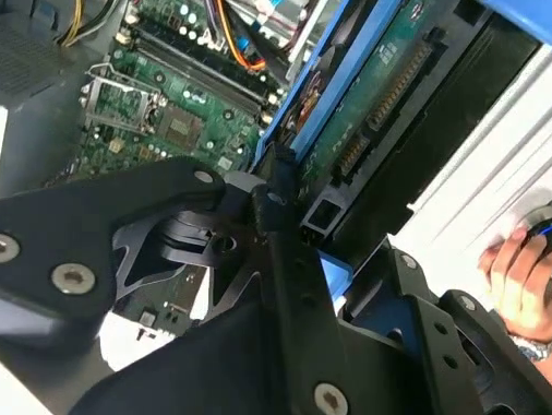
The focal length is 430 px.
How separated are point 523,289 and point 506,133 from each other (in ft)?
0.558

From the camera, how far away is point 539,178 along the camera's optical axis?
452 mm

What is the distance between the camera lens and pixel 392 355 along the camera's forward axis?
9.0cm

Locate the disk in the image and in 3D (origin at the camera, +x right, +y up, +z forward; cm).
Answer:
(395, 83), at (3.1, 3.2, 11.2)

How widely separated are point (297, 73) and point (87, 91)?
207 millimetres

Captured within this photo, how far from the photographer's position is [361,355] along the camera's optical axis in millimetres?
85

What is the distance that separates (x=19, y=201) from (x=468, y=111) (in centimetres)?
10.2

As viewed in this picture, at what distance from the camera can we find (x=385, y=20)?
0.129m

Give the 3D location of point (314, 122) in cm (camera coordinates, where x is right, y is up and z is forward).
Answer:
(1.4, 3.0, 15.4)

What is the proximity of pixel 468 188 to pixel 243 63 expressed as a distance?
27.7cm

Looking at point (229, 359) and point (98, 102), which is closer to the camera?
point (229, 359)

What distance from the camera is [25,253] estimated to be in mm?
70

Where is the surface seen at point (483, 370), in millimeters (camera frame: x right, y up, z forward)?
(52, -40, 105)

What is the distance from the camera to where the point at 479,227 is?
0.494 m

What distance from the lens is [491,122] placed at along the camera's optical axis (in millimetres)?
426

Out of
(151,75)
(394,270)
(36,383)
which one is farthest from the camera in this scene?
(151,75)

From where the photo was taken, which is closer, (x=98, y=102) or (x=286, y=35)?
(x=286, y=35)

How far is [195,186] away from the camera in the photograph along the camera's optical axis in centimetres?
10.9
